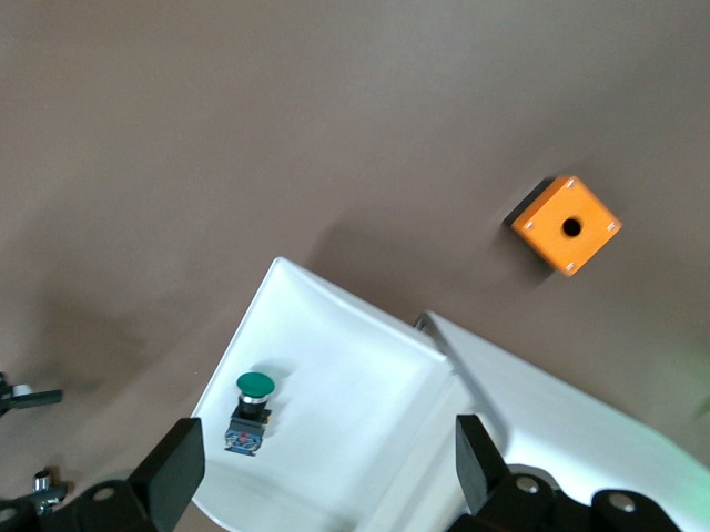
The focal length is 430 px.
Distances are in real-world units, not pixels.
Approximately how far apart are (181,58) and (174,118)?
64mm

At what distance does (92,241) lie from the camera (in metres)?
0.504

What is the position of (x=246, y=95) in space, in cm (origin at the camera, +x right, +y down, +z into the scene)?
(-12.2, -19.0, 47.2)

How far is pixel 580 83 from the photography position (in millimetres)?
471

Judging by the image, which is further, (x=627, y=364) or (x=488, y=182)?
(x=627, y=364)

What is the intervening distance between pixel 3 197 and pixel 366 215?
42.1cm

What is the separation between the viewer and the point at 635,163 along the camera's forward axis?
0.490 meters

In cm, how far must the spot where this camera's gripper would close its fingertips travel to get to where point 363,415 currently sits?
31.4

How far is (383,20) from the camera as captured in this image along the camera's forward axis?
0.457 meters

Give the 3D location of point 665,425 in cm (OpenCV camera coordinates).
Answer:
(40.5, 20.7, 56.0)

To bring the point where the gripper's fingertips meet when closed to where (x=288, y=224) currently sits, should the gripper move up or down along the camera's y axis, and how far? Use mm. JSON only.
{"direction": "up", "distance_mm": 110}

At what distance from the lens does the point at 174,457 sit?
125 mm

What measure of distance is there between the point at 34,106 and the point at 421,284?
48.0 cm

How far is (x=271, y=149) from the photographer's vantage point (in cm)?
48.4

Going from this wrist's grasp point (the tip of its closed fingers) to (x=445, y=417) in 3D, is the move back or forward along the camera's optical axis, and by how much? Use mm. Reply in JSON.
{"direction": "forward", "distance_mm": 184}

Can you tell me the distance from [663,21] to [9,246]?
782 millimetres

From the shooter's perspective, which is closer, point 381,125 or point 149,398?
point 381,125

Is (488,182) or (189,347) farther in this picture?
(189,347)

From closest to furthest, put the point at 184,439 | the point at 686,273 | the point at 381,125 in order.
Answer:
the point at 184,439
the point at 381,125
the point at 686,273

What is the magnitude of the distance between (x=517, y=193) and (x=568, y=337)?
19.3 centimetres

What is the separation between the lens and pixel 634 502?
0.093 metres

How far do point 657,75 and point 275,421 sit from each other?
0.564m

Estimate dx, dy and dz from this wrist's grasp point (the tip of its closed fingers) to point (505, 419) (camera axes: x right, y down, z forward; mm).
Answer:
(103, 35, 102)

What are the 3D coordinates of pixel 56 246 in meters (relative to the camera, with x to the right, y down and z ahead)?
(-0.358, -0.025, 0.505)

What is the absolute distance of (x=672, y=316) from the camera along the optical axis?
529 mm

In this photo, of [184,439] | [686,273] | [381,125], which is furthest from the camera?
[686,273]

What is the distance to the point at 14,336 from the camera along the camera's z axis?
0.527 m
